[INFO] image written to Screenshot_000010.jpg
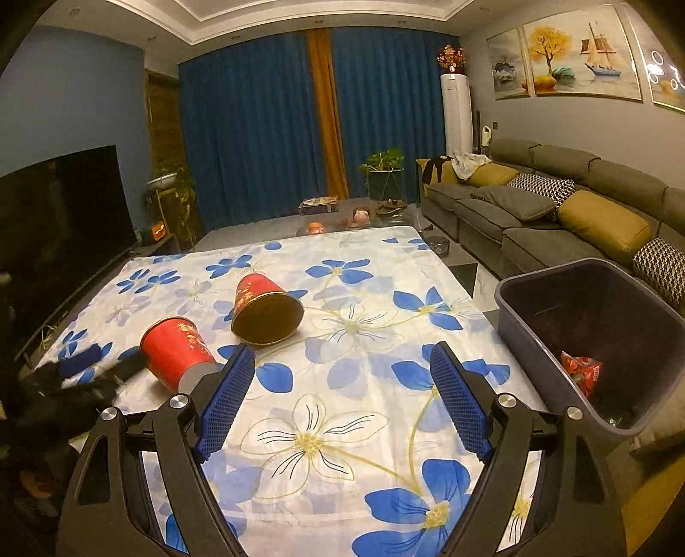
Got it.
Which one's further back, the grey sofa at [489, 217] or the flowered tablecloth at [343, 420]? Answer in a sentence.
Of the grey sofa at [489, 217] and the flowered tablecloth at [343, 420], the one sitting further away is the grey sofa.

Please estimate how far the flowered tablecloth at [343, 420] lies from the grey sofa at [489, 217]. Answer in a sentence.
Measured in 3D, the distance from the flowered tablecloth at [343, 420] to the grey sofa at [489, 217] is 5.3 ft.

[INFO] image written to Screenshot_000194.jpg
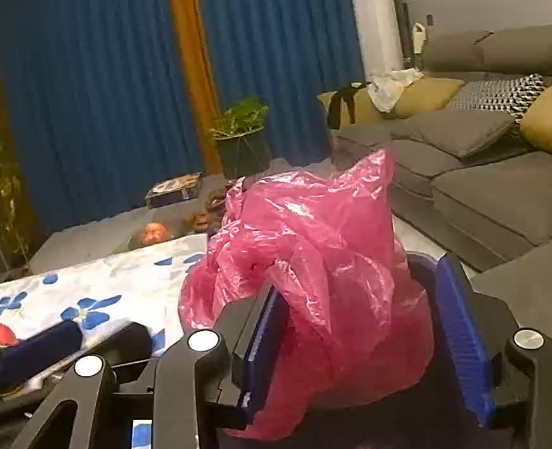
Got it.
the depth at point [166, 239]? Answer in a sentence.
In camera coordinates, point [166, 239] has a depth of 4.1 ft.

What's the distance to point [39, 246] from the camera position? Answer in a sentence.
Point [39, 246] lies at roughly 9.8 ft from the camera.

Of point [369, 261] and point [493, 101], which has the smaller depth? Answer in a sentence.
Of point [369, 261] and point [493, 101], nearest the camera position is point [369, 261].

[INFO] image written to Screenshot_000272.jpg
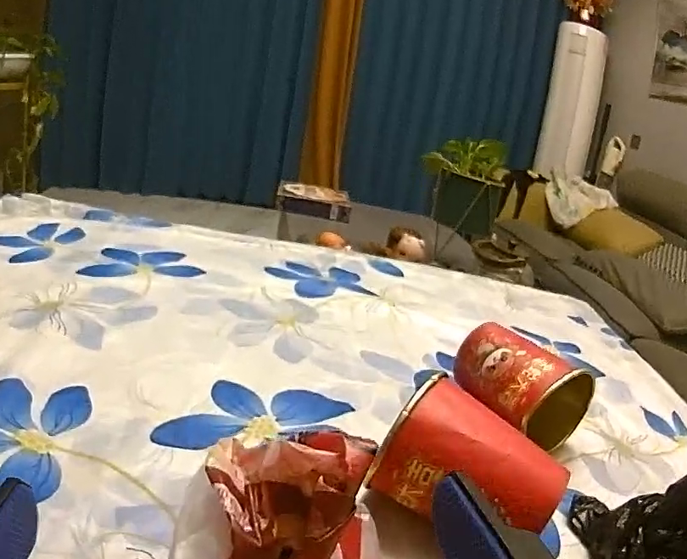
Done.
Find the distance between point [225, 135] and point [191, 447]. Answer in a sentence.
Point [225, 135] and point [191, 447] are 10.2 ft apart.

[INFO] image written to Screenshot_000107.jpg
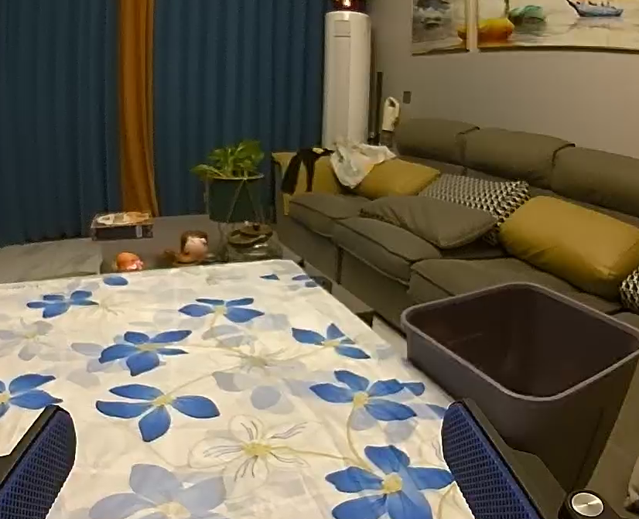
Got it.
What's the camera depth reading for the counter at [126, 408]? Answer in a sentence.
The counter at [126, 408] is at a depth of 1.3 ft.

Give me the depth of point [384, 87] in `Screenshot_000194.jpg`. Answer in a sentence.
Seen from the camera, point [384, 87] in `Screenshot_000194.jpg` lies at a depth of 8.0 ft.

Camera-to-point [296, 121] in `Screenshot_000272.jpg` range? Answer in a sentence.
Point [296, 121] in `Screenshot_000272.jpg` lies at roughly 10.4 ft from the camera.

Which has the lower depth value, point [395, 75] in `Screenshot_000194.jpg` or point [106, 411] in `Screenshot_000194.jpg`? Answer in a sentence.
Out of point [395, 75] in `Screenshot_000194.jpg` and point [106, 411] in `Screenshot_000194.jpg`, closest to the camera is point [106, 411] in `Screenshot_000194.jpg`.

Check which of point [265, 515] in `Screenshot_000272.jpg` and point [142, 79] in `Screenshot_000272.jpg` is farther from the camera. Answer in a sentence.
Of the two, point [265, 515] in `Screenshot_000272.jpg` and point [142, 79] in `Screenshot_000272.jpg`, the farther is point [142, 79] in `Screenshot_000272.jpg`.

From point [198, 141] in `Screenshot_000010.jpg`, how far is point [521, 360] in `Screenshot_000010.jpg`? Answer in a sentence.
In the real scene, point [198, 141] in `Screenshot_000010.jpg` and point [521, 360] in `Screenshot_000010.jpg` are separated by 11.9 ft, point to point.

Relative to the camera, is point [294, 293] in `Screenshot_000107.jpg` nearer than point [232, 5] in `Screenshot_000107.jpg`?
yes

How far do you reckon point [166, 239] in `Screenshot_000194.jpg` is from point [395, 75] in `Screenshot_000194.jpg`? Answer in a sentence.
In the real scene, point [166, 239] in `Screenshot_000194.jpg` and point [395, 75] in `Screenshot_000194.jpg` are separated by 6.4 ft, point to point.

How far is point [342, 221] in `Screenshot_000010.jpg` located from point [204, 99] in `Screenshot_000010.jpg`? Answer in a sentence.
The 3D distance between point [342, 221] in `Screenshot_000010.jpg` and point [204, 99] in `Screenshot_000010.jpg` comes to 9.1 ft.

